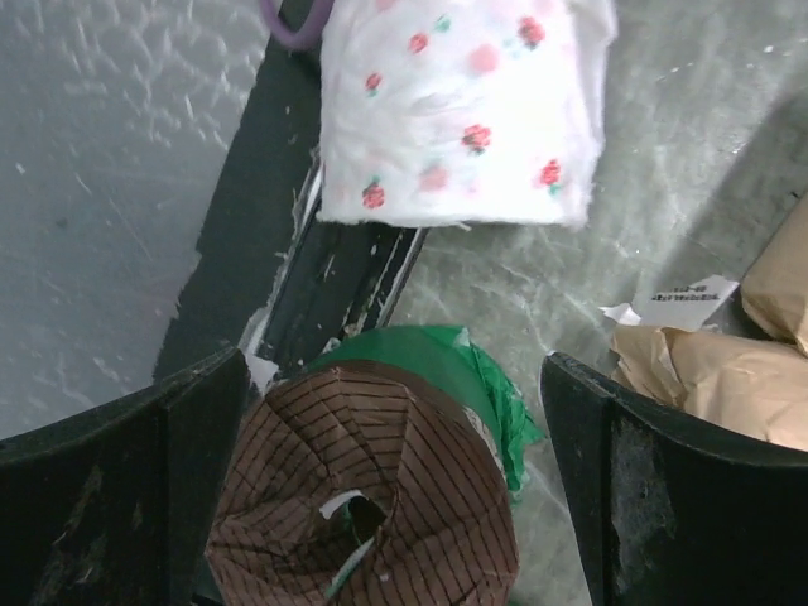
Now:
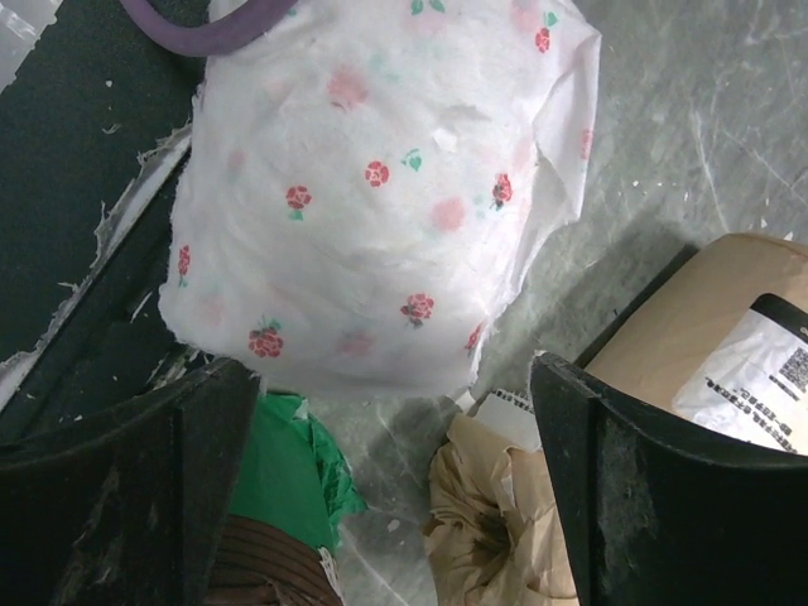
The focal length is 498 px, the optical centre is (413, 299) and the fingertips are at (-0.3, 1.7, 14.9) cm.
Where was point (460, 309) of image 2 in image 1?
[519, 138]
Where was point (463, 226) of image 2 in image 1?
[500, 66]
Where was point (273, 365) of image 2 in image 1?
[381, 213]
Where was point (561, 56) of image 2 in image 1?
out of view
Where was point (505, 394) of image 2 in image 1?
[665, 296]
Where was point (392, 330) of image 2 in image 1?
[458, 160]
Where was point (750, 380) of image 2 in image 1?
out of view
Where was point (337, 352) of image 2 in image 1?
[422, 187]
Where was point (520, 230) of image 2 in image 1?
[572, 72]
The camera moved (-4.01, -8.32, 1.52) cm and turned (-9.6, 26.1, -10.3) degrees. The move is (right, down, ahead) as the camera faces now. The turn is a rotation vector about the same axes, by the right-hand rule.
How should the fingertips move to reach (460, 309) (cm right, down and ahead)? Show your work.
Match in image 1: (519, 138)
Lens distortion: small
Corrected for the turn = (519, 138) rotated by (9.6, -26.1, 10.3) degrees = (326, 42)
Disparity in y = 42 - 309 = -267 px
Pixels from centre = 42 - 299 = -257 px
Depth = (focal length · move down - pixels from centre · move ahead) / disparity = (498 · (-8.32) - (-257) · 1.52) / (-267) = (-4143.36 - (-390.64)) / (-267) = -3752.72 / (-267) = 14.1 cm
Right of the camera = (x - centre x) · depth / focal length = (460 - 413) · 14.1 / 498 = 1.3 cm
Down from the camera = (y - centre y) · depth / focal length = (309 - 299) · 14.1 / 498 = 0.3 cm
Offset = (right, down, depth) - fingertips = (1.3, 0.3, 14.1) - (-0.3, 1.7, 14.9) = (1.6, -1.4, -0.8) cm
Between the fingers? maybe
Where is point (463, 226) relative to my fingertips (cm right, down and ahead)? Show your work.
Match in image 1: (500, 66)
Lens distortion: small
Corrected for the turn = (500, 66) rotated by (9.6, -26.1, 10.3) degrees = (320, -47)
Disparity in y = -47 - 226 = -273 px
Pixels from centre = -47 - 299 = -346 px
Depth = (focal length · move down - pixels from centre · move ahead) / disparity = (498 · (-8.32) - (-346) · 1.52) / (-273) = (-4143.36 - (-525.92)) / (-273) = -3617.44 / (-273) = 13.3 cm
Right of the camera = (x - centre x) · depth / focal length = (463 - 413) · 13.3 / 498 = 1.3 cm
Down from the camera = (y - centre y) · depth / focal length = (226 - 299) · 13.3 / 498 = -1.9 cm
Offset = (right, down, depth) - fingertips = (1.3, -1.9, 13.3) - (-0.3, 1.7, 14.9) = (1.6, -3.6, -1.6) cm
Between the fingers? no
